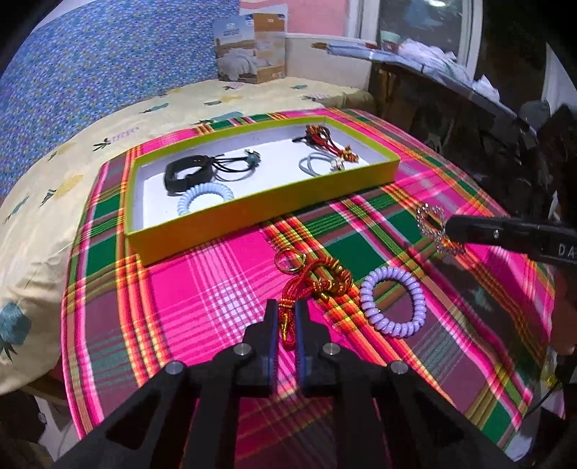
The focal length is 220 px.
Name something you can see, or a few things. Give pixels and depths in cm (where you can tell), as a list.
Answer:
- yellow-green tray [252, 213]: 16.7 cm
- purple coil hair tie [393, 301]
- plaid cloth [202, 289]: 13.9 cm
- red cord charm [313, 285]
- rhinestone bracelet [435, 227]

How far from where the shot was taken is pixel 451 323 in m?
0.13

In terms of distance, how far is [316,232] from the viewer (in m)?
0.18

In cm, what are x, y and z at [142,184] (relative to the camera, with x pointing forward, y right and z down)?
(21.6, -17.0, -7.6)

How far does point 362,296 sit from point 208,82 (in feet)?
5.25

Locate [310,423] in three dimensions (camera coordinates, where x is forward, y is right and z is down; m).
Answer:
(0.090, 0.013, 0.093)

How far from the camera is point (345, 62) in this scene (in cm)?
95.8

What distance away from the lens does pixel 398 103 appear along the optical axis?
87.1 cm

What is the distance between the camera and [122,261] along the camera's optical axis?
14.8 centimetres

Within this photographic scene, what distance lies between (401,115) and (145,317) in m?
1.42

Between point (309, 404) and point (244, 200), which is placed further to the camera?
point (244, 200)

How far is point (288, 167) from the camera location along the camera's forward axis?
24.1cm

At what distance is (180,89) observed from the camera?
100.5 cm

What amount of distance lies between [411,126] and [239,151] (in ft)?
4.29

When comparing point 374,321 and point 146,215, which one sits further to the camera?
point 146,215

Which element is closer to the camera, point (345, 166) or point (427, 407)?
point (427, 407)

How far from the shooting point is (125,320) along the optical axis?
117 mm

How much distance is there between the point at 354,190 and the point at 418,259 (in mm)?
93
